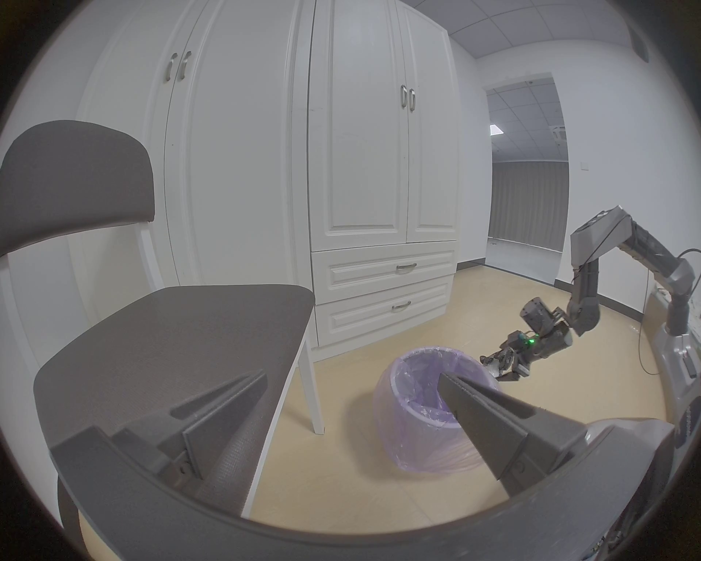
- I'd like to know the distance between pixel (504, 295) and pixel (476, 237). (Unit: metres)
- About 0.998 metres.
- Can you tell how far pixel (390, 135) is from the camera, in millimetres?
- About 575 millimetres.
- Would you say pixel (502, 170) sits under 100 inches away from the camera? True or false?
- False.
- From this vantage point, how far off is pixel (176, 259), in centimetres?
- About 39.9 centimetres.
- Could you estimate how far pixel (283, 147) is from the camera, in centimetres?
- About 44.4 centimetres.
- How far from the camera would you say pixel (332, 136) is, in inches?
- About 19.4 inches.
